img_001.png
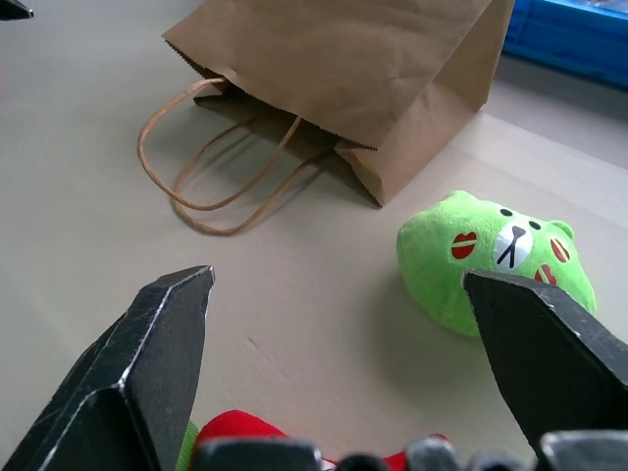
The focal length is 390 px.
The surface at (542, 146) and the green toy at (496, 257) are 17.5 cm apart.
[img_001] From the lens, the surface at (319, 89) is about 24.7 cm away.
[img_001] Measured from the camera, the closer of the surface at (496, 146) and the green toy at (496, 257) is the green toy at (496, 257).
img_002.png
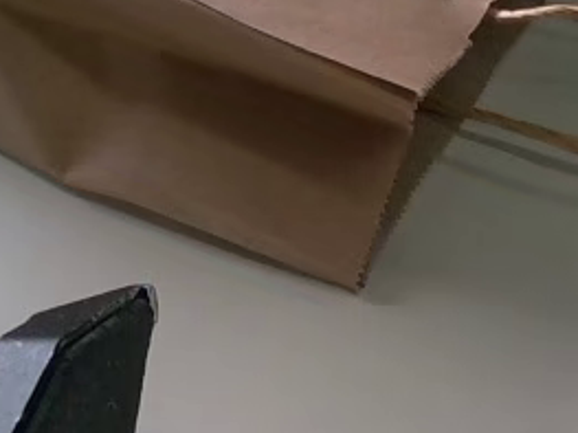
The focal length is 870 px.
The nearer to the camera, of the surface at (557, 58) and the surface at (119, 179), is the surface at (119, 179).
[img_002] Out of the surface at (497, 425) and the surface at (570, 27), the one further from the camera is the surface at (570, 27).
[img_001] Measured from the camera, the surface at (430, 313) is 20.1 cm away.
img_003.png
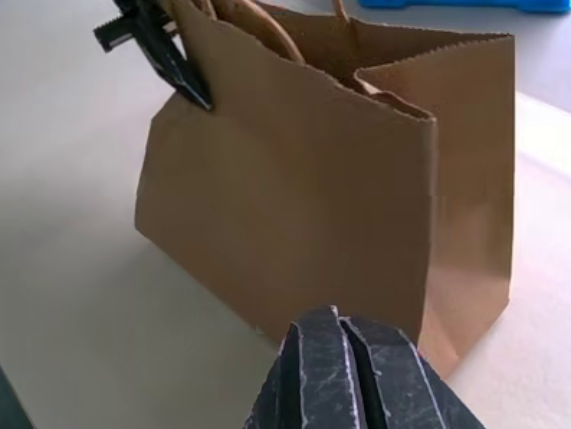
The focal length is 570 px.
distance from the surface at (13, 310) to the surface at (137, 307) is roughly 8.5 cm
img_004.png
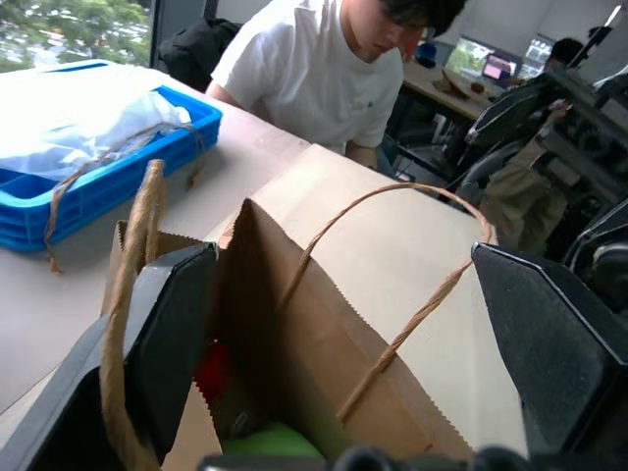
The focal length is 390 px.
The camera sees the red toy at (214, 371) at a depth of 29.0 cm.
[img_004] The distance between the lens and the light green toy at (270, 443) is 26.1 cm.
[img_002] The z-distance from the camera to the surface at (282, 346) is 20.9 cm.
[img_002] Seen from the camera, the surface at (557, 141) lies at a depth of 24.7 cm.
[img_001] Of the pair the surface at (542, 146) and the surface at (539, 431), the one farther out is the surface at (542, 146).
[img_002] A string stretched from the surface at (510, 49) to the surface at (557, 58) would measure 1.5 cm.
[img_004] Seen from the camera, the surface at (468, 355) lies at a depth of 42.2 cm.
